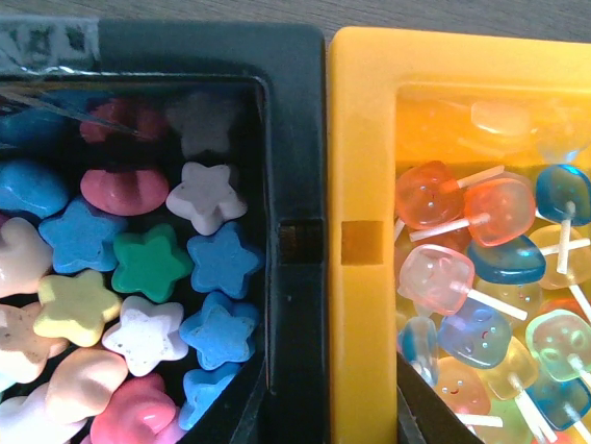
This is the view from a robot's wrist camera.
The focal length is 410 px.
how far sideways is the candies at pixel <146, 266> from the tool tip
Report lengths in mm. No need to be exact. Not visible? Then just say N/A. Left 53 mm.
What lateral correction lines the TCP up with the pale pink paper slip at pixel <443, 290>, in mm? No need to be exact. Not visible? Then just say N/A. N/A
